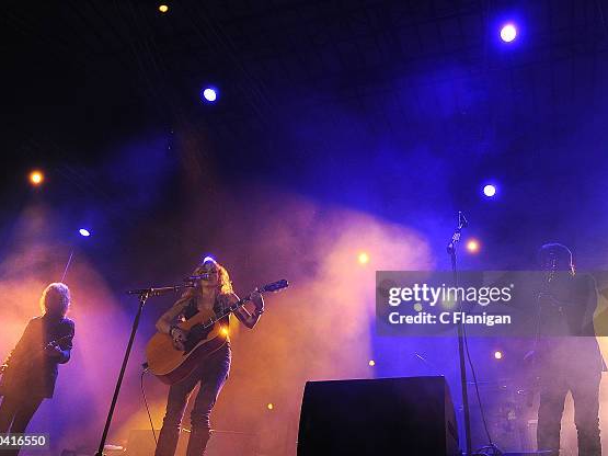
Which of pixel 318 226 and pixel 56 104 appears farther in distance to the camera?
pixel 318 226

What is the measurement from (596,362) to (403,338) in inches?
279

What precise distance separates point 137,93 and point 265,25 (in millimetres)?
2452

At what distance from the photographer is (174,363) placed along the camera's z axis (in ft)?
14.7

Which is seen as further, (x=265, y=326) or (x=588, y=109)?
(x=265, y=326)

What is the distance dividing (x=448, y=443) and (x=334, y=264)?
8628mm

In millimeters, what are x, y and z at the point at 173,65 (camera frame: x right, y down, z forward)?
(-2222, -2776, 8546)

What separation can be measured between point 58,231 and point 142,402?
3.75m

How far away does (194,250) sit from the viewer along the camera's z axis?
11.0 meters

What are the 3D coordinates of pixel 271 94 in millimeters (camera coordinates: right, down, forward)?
(-596, -2421, 9071)

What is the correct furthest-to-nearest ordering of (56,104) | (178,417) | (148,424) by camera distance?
(148,424) > (56,104) > (178,417)

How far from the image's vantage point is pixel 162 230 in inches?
426

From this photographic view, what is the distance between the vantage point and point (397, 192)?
36.2 ft

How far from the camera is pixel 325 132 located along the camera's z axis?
1010cm

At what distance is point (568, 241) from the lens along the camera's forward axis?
11.0 metres

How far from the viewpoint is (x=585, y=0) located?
7280 millimetres

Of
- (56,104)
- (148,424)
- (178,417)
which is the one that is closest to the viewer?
(178,417)

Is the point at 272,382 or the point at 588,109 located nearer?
the point at 588,109

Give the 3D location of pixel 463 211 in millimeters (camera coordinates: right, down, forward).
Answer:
(3617, -383, 11169)

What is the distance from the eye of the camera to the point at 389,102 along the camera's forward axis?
30.8 feet

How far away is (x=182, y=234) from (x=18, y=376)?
6116 millimetres

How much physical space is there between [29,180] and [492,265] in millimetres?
9730

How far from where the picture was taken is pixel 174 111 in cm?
881
